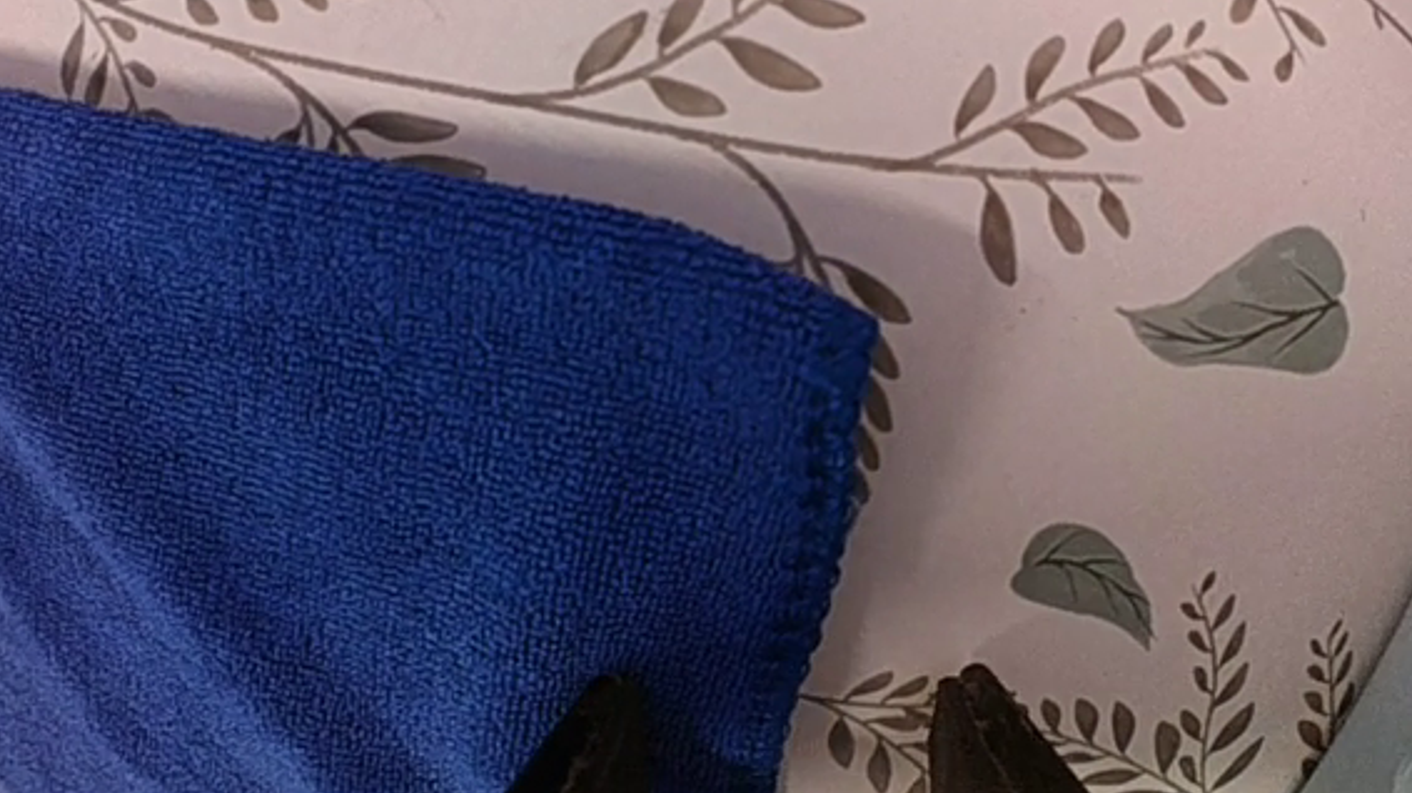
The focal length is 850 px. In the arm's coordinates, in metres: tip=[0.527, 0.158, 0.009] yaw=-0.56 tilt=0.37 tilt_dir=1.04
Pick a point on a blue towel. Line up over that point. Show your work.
Blue towel: at (365, 457)
Where the gripper would land: (788, 706)
Gap right in the image ≈ -0.048 m
Gap up in the image ≈ 0.033 m
Image right, in the arm's axes = (cos(yaw), sin(yaw)) = (cos(-0.56), sin(-0.56)) = (0.847, -0.531)
Image up, in the arm's axes = (-sin(yaw), cos(yaw)) = (0.531, 0.847)
Move = gap right × image right + gap up × image up = -0.048 × (0.847, -0.531) + 0.033 × (0.531, 0.847) = (-0.023, 0.053) m
Goal = tip + move = (0.527, 0.158) + (-0.023, 0.053) = (0.504, 0.211) m
Distance to move = √((-0.023)² + 0.053²) = 0.058 m
Lined up to begin with (within 0.02 m)? 0.058 ≥ 0.02, so no
